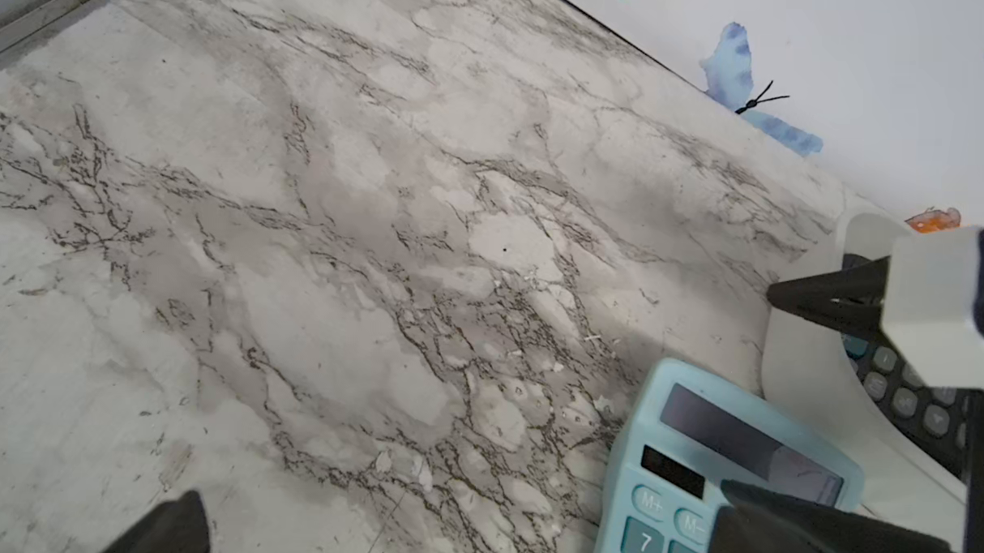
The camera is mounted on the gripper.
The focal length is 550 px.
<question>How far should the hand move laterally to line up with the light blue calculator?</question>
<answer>right: 114 mm</answer>
